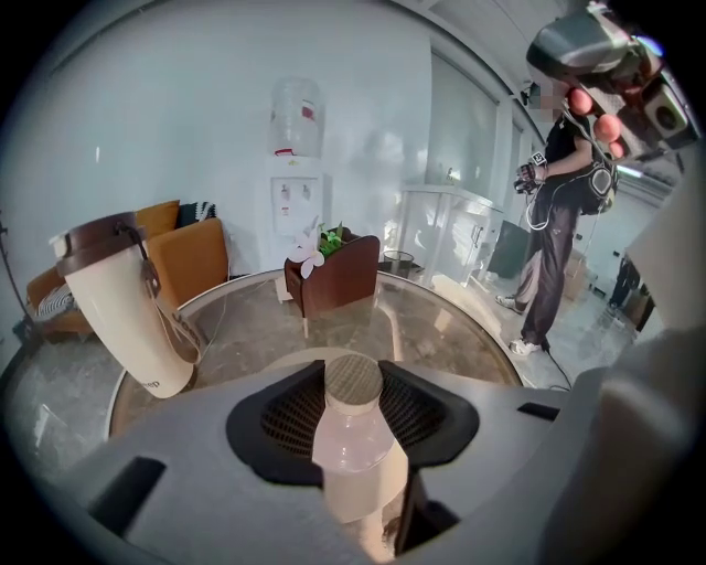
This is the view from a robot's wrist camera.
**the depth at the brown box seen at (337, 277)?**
Relative to the camera, the brown box seen at (337, 277) sits at a depth of 282 mm.

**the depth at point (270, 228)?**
Relative to the camera, point (270, 228) sits at a depth of 823 mm.

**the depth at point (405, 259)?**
Relative to the camera, point (405, 259) sits at a depth of 1380 mm.

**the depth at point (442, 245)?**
Relative to the camera, point (442, 245) sits at a depth of 1078 mm.

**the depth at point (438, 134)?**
Relative to the camera, point (438, 134) sits at a depth of 1213 mm.

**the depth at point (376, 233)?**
Relative to the camera, point (376, 233) sits at a depth of 1392 mm.

